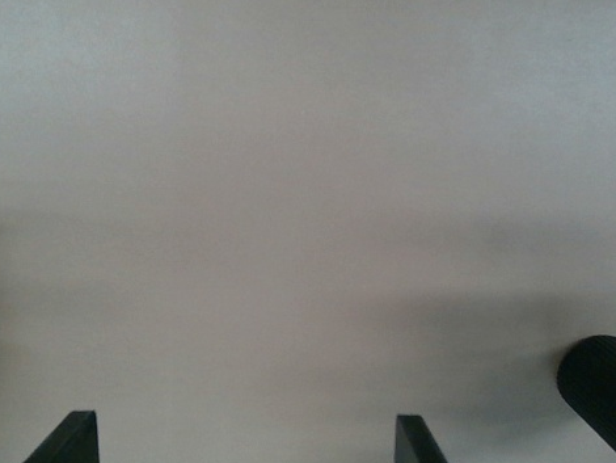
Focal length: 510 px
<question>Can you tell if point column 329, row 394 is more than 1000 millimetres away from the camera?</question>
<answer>no</answer>
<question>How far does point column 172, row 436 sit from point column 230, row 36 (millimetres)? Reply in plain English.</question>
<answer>Point column 172, row 436 lies at a distance from point column 230, row 36 of about 443 millimetres.</answer>
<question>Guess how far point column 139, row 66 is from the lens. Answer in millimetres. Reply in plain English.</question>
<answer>The range from the camera to point column 139, row 66 is 483 millimetres.</answer>
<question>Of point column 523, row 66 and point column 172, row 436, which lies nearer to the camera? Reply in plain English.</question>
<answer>Comparing how far point column 523, row 66 and point column 172, row 436 are from the camera, the nearer is point column 523, row 66.</answer>
